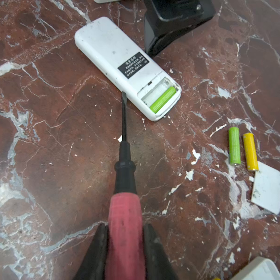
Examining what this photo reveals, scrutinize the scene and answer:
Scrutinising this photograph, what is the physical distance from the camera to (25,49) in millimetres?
166

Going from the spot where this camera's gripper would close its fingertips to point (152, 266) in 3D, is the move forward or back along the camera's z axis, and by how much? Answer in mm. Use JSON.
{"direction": "back", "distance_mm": 29}

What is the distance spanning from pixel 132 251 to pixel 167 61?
212mm

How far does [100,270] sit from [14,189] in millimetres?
111

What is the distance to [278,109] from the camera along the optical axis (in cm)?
25.3

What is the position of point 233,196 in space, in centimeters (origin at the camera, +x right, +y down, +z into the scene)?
(10.2, 5.9, 18.7)

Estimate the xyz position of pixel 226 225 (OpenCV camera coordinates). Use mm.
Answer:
(88, 82, 174)

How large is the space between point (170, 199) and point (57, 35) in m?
0.219

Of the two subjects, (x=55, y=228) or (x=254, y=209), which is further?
(x=254, y=209)

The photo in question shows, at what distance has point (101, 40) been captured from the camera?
0.580 ft

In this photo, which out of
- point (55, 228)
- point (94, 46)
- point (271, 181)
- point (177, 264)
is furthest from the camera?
point (271, 181)

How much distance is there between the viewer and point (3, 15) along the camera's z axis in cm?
17.0

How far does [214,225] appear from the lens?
17.0 cm

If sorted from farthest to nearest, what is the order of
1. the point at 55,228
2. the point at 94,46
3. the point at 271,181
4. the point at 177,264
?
the point at 271,181, the point at 94,46, the point at 177,264, the point at 55,228

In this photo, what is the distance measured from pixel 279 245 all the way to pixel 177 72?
217mm

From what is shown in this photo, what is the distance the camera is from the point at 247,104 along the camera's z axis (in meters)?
0.238

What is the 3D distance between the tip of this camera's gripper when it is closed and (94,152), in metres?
0.081

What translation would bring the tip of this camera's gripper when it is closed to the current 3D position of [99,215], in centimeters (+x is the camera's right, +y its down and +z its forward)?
(-2.6, 1.3, 4.7)

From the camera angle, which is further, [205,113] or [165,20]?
[205,113]

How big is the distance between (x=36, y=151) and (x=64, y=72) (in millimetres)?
88

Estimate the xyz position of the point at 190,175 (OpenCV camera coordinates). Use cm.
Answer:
(5.4, 3.6, 17.9)

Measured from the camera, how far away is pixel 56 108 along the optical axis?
157mm

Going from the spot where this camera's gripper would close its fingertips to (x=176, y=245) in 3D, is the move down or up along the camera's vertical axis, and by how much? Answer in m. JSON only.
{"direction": "down", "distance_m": 0.042}

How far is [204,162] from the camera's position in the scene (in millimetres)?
190

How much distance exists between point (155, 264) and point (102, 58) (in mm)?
175

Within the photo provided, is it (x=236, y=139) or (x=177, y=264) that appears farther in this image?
(x=236, y=139)

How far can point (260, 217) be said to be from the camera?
0.189 m
